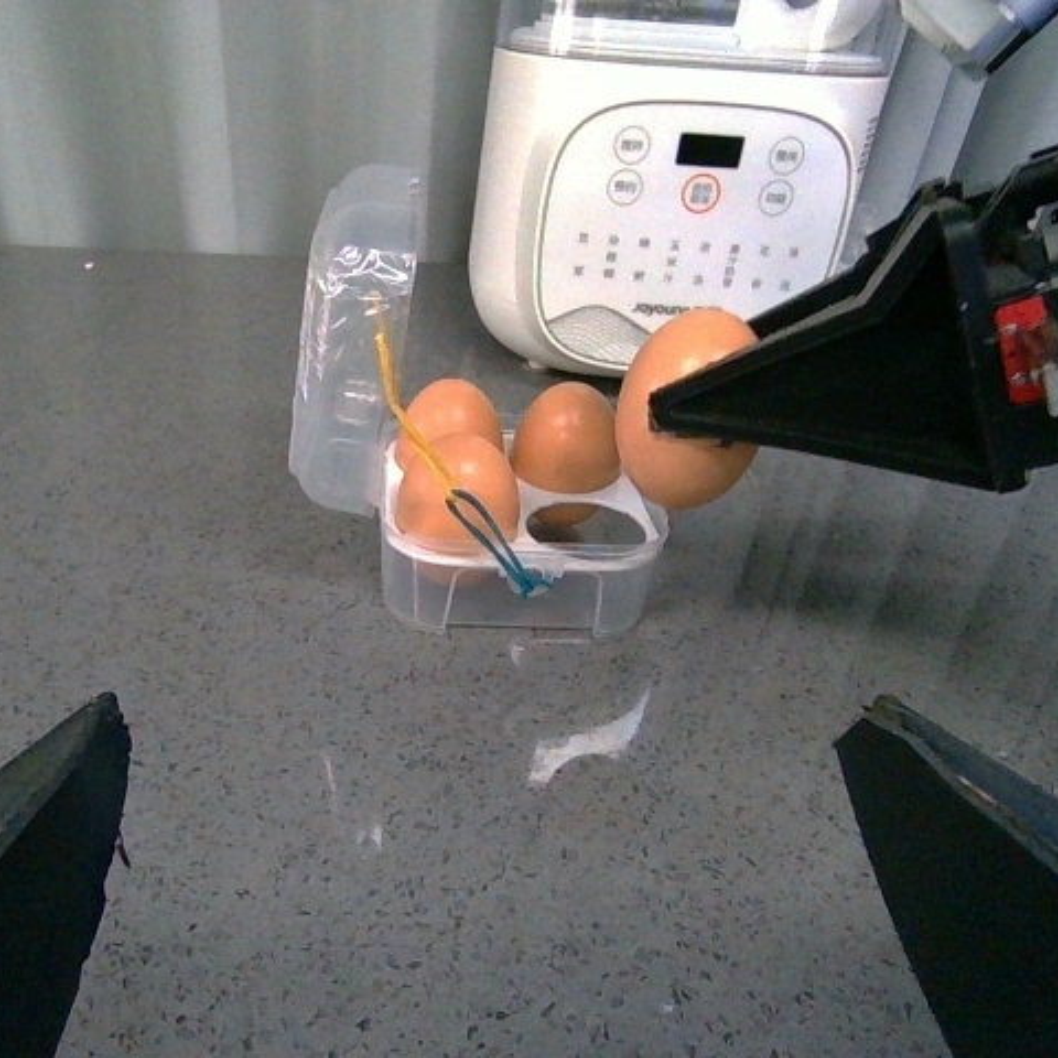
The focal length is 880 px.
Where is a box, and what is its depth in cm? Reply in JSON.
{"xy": [596, 563], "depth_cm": 29.3}
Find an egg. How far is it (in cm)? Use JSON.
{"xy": [679, 472], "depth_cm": 25.6}
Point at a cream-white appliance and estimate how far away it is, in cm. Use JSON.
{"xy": [675, 153], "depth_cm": 41.8}
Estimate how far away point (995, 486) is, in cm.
20.4
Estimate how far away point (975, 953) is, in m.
0.082
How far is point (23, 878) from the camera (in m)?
0.078
